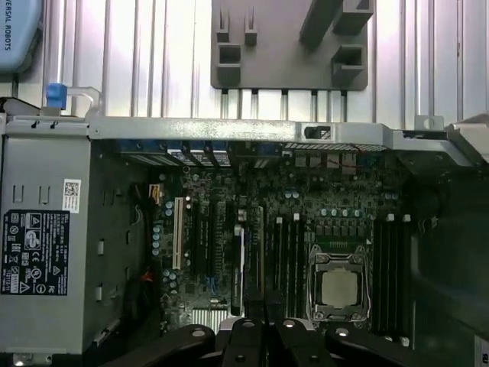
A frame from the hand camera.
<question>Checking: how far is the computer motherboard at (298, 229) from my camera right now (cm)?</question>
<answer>37.3 cm.</answer>
